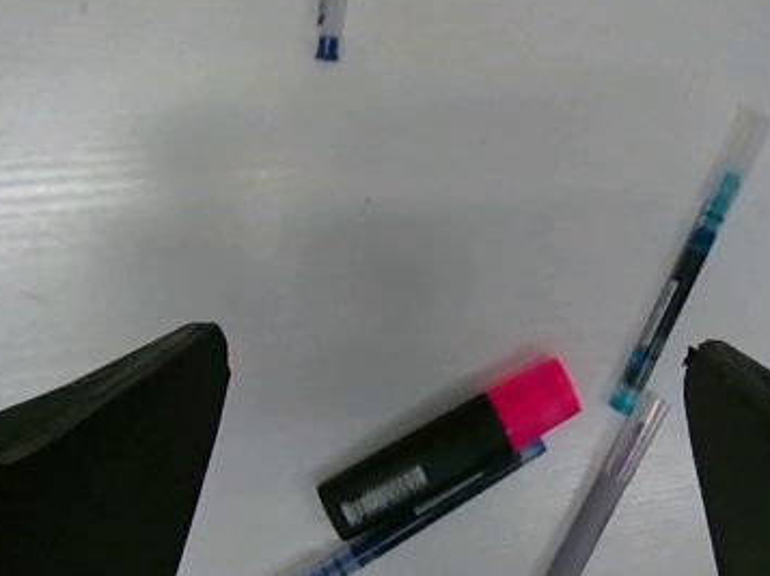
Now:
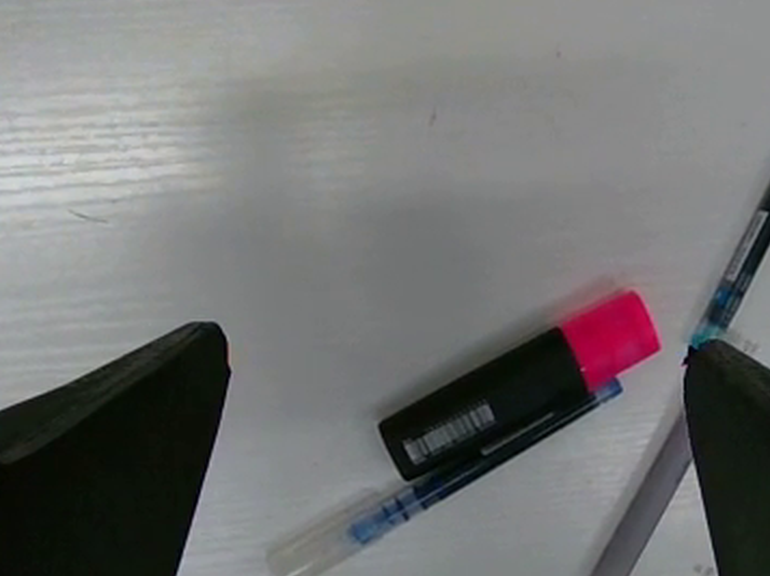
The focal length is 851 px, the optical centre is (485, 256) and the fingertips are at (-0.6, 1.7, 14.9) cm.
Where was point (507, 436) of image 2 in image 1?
[439, 496]
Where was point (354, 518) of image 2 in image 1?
out of view
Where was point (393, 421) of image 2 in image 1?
[331, 484]
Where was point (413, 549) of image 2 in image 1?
out of view
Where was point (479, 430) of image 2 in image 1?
[413, 491]
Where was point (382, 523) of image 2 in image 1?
out of view
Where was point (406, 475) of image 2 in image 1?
[343, 535]
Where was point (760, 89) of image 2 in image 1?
[669, 169]
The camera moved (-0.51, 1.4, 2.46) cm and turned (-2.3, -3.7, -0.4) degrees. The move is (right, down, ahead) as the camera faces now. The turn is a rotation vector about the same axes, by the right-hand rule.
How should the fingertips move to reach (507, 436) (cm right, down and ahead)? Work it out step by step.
Same point in image 1: (439, 496)
Lens distortion: small
Without the rotation = (439, 496) rotated by (2.3, 3.7, 0.4) degrees = (493, 459)
Parallax in y = 459 - 436 = 23 px
Pixels from centre = 459 - 256 = 203 px
Depth = (focal length × move down - pixels from centre × move ahead) / parallax = (851 × 1.4 - 203 × 2.46) / 23 = (1191.4 - 499.38) / 23 = 692.02 / 23 = 30.1 cm
Right of the camera = (x - centre x) × depth / focal length = (507 - 485) × 30.1 / 851 = 0.8 cm
Down from the camera = (y - centre y) × depth / focal length = (436 - 256) × 30.1 / 851 = 6.4 cm
Offset = (right, down, depth) - fingertips = (0.8, 6.4, 30.1) - (-0.6, 1.7, 14.9) = (1.4, 4.7, 15.2) cm
Between the fingers? no
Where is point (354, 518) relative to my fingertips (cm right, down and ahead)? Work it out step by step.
Same point in image 1: out of view, so can't triangulate
Depth by eye ≈ 30.2 cm
Right of the camera = (x - centre x) × depth / focal length = (354 - 485) × 30.2 / 851 = -4.6 cm
Down from the camera = (y - centre y) × depth / focal length = (518 - 256) × 30.2 / 851 = 9.3 cm
Offset = (right, down, depth) - fingertips = (-4.6, 9.3, 30.2) - (-0.6, 1.7, 14.9) = (-4.0, 7.6, 15.3) cm
Between the fingers? no
